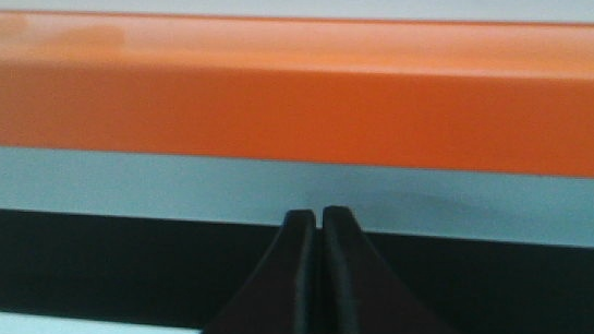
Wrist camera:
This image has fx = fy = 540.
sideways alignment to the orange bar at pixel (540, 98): right 4 centimetres
